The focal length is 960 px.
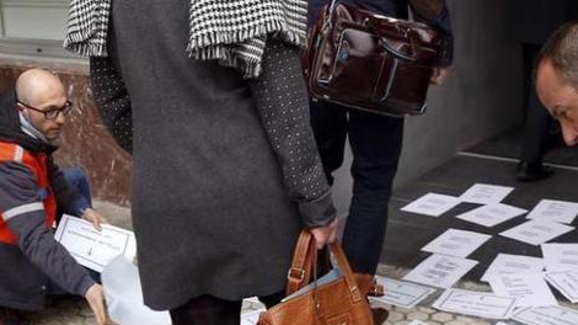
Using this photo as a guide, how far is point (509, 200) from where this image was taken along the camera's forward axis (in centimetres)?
564

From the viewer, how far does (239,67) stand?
2206 mm

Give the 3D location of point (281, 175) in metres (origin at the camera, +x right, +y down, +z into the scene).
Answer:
(-0.02, 0.03, 2.35)

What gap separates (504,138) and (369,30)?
3.93 m

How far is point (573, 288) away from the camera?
4263 millimetres

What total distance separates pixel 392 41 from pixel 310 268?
1.36 meters

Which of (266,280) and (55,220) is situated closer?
(266,280)

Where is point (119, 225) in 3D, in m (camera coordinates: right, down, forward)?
(-0.98, 0.37, 5.50)

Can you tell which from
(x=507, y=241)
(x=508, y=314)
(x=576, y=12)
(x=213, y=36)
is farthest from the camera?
(x=576, y=12)

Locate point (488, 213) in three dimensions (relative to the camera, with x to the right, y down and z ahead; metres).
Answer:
(1.12, 0.29, 5.39)

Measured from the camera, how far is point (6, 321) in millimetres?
4144

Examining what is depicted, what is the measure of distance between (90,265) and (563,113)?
2.17 metres

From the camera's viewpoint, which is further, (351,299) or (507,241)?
(507,241)

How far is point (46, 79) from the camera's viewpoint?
387cm

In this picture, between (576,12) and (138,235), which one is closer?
(138,235)

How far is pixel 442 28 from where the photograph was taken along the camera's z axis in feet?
12.2

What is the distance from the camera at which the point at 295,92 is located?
2288 millimetres

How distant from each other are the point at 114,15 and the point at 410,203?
3.55 metres

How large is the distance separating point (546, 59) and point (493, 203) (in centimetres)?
353

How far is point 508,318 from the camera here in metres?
4.02

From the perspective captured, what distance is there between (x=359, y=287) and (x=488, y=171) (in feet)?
12.1

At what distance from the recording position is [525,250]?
4777mm

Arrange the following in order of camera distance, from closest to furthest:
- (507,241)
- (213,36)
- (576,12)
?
(213,36), (507,241), (576,12)
